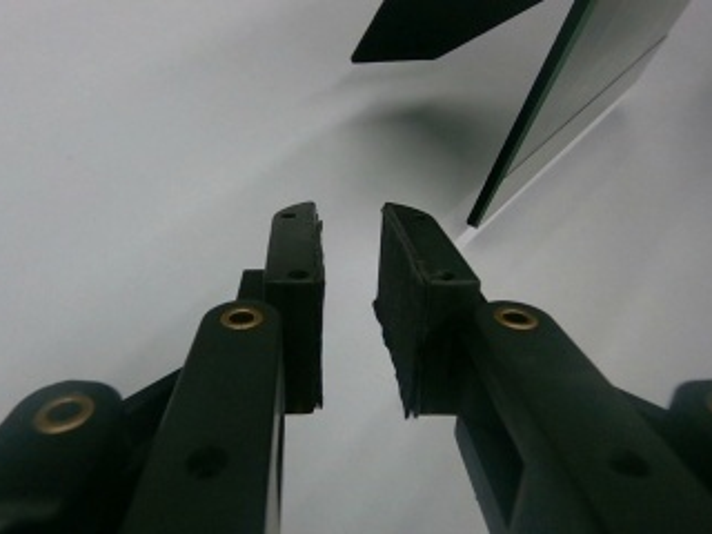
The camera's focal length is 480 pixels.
Question: How far is the spot at (288,152) from me, looking through this camera? Report lengths in metres.
Answer: 0.225

Question: How far does the camera sit from the spot at (156,174)? Report lengths in metres.
Answer: 0.203

Question: how far between the spot at (635,123) and the spot at (417,359)
Report lengths in metres.
Answer: 0.274

Question: What's the depth to the spot at (635,123)? Report lengths in metres.
Answer: 0.292

Question: Estimate the camera's range to the spot at (481,452). Report lengths in metres.
Answer: 0.075

Question: how far away is the spot at (481,452) from the spot at (156,174)
Report lengths in metres.
Answer: 0.179

Question: So how far away from us is the spot at (152,406) in this picture? Report lengths in metres.
Answer: 0.067

